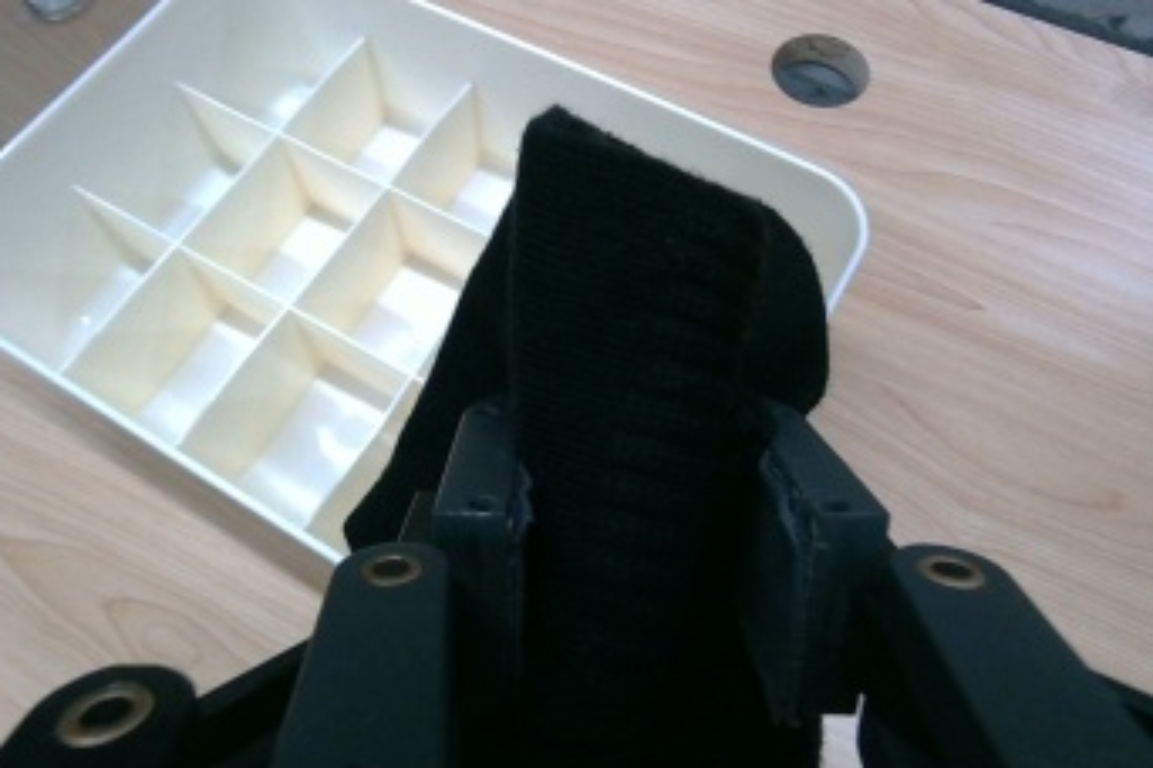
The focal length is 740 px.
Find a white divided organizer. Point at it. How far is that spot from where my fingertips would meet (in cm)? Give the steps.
Where the fingertips would meet: at (619, 446), depth ≈ 11.2 cm
White divided organizer: at (207, 244), depth ≈ 30.0 cm
Ahead = object depth - fingertip depth = 30.0 - 11.2 = 18.8 cm
Right of the fingertips ≈ -15.4 cm
Down from the fingertips ≈ -7.2 cm
Straight-line distance = √(ahead² + right² + down²) = √(18.8² + (-15.4)² + (-7.2)²) = 25.3 cm
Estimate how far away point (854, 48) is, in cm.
37.8
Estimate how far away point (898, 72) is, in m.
0.371
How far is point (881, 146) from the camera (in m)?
0.353
